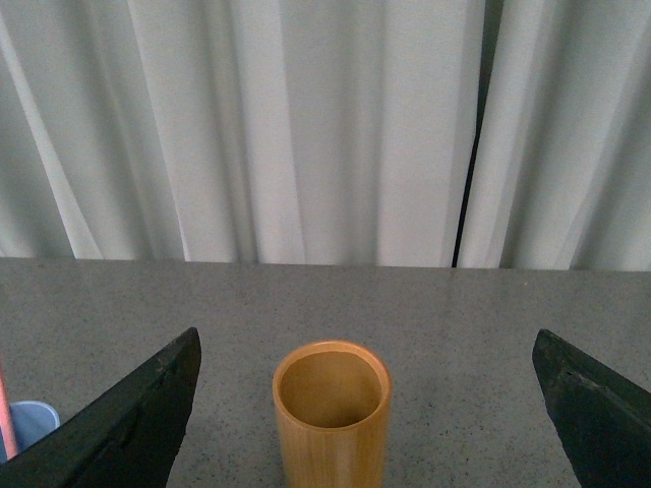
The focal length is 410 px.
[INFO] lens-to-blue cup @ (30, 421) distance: 29.7cm
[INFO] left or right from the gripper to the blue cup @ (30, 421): left
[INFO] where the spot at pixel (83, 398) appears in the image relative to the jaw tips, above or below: below
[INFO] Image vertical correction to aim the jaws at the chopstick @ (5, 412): down
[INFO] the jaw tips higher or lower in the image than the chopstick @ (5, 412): higher
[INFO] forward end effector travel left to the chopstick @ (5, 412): 10.8cm
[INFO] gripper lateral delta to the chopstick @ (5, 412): 23.1cm left
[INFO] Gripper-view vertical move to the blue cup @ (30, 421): down
